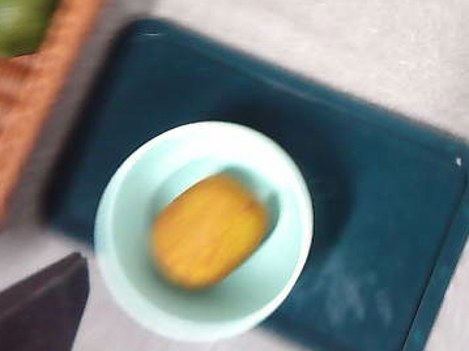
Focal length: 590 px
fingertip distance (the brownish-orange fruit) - 9.1 inches
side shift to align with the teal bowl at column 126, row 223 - left 4.2 inches
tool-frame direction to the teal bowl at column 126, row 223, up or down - down
